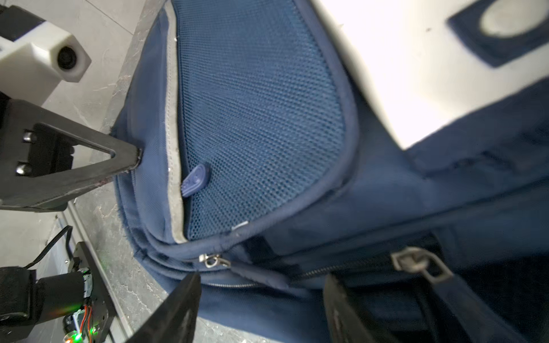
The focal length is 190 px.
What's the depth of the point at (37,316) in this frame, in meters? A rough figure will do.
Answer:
0.29
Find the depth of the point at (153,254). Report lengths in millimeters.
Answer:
129
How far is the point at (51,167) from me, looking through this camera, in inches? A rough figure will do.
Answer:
6
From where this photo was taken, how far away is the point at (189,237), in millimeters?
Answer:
106
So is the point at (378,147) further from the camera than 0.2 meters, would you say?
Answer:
No.
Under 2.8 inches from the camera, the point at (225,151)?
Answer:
No.
